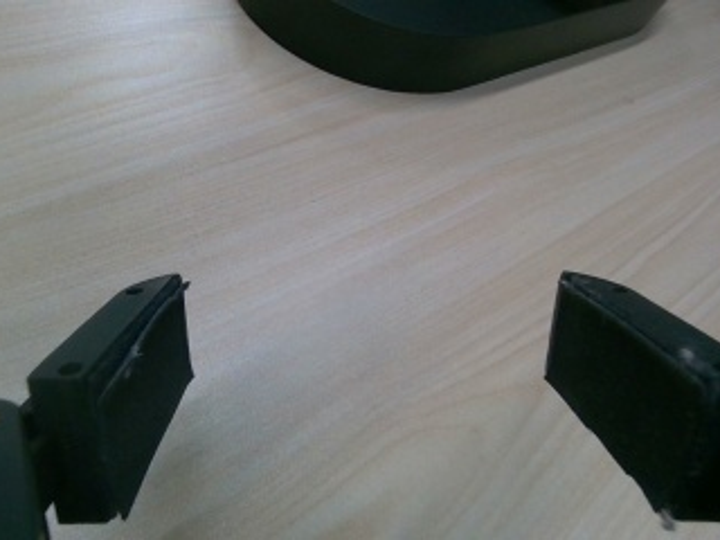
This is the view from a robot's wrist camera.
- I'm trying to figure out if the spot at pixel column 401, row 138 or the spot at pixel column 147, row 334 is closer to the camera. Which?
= spot at pixel column 147, row 334
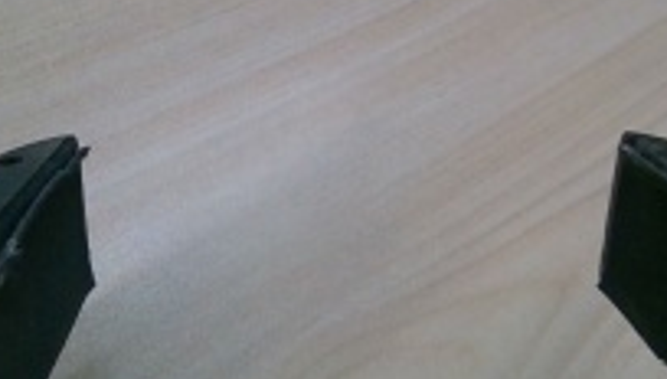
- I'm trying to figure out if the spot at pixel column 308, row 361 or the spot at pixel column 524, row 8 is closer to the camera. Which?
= spot at pixel column 308, row 361
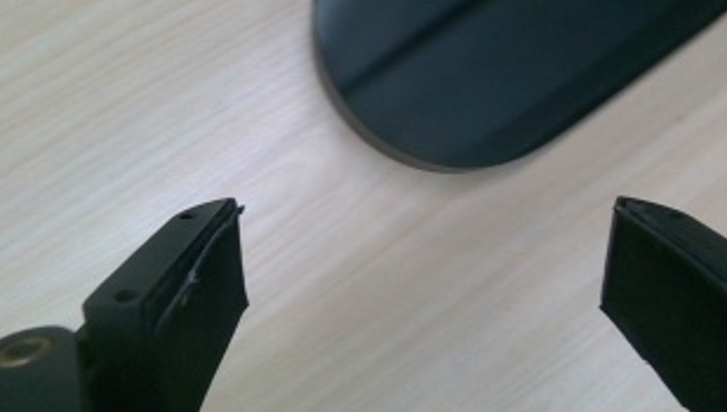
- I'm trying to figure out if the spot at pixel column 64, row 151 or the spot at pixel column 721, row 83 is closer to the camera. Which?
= spot at pixel column 64, row 151
